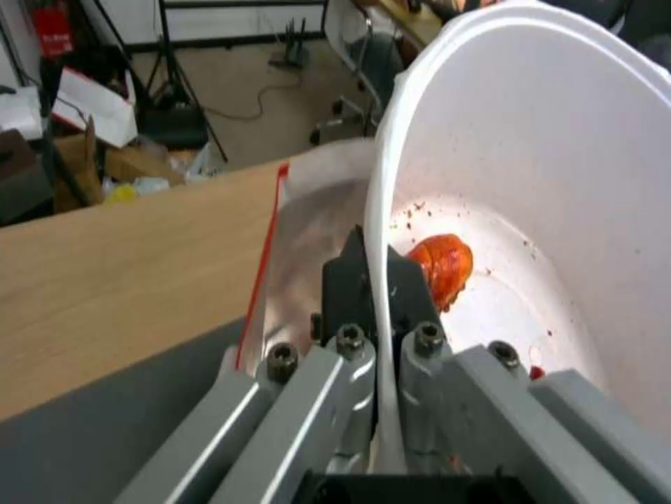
How far away from the viewer does the bowl at (560, 175) sit? In m, please. Roughly is fine. -> Approximately 0.22 m
Let me know whether the point at (616, 293) is farther from the camera than 0.4 m. -> No
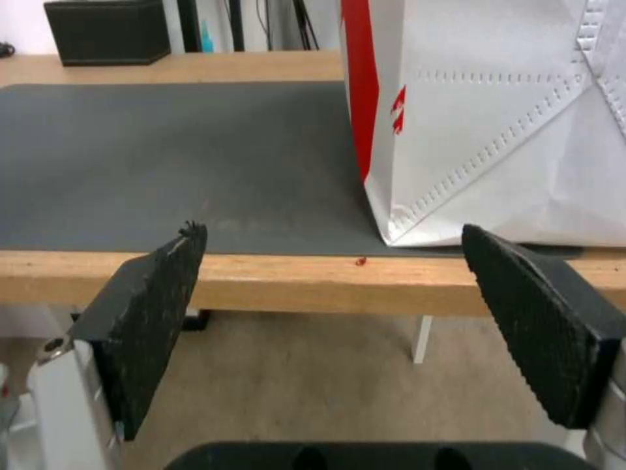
How far away from the viewer does the point at (240, 304) sit? In m, please. Roughly is fine. -> Approximately 0.23 m
Let me know whether the bag at (495, 118) is farther from the camera than 0.07 m. -> Yes
